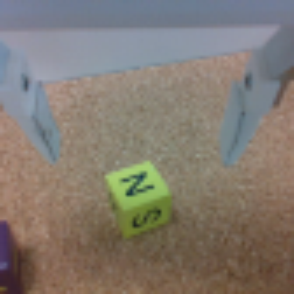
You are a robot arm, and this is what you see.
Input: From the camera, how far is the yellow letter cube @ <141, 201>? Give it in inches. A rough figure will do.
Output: 10 inches
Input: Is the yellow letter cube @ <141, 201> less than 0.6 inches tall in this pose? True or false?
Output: false
